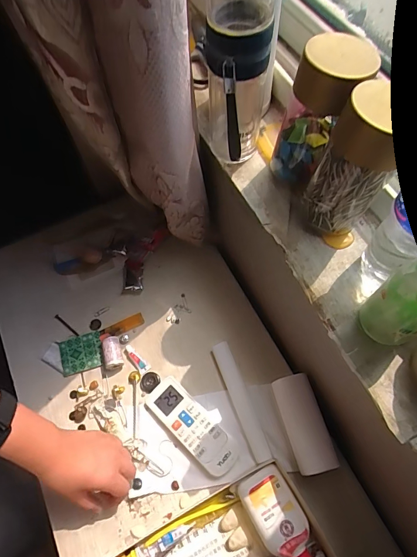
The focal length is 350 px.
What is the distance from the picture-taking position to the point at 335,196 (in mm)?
370

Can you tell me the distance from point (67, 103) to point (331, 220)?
0.309 metres

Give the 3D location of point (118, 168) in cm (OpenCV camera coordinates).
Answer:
(-11.9, -14.5, 46.7)

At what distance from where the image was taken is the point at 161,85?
0.319m

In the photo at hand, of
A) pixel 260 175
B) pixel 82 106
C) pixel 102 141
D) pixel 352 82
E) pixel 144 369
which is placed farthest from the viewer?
pixel 144 369

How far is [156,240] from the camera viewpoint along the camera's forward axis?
63.5 centimetres

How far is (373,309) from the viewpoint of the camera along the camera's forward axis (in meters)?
0.350

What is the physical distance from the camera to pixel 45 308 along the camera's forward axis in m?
0.609

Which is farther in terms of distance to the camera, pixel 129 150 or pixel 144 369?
pixel 144 369

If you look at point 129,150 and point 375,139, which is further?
point 129,150

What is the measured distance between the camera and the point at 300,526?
0.437 meters

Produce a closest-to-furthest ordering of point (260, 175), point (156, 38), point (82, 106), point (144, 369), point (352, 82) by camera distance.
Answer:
point (156, 38) < point (352, 82) < point (82, 106) < point (260, 175) < point (144, 369)

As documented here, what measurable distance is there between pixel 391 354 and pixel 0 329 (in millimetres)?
588

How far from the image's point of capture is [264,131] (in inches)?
19.43

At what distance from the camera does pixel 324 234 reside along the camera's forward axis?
0.422m

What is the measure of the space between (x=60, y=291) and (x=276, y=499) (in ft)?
1.528

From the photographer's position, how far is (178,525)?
45.4cm

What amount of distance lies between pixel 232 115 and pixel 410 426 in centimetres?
37.1

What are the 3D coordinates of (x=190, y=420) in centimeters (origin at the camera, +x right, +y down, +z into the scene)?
(-2.6, 20.3, 50.9)

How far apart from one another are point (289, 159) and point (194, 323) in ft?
0.972

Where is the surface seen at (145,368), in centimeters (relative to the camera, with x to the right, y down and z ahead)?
(-9.9, 14.1, 55.8)

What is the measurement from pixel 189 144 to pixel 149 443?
40.8 centimetres

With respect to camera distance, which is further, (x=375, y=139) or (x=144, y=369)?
(x=144, y=369)
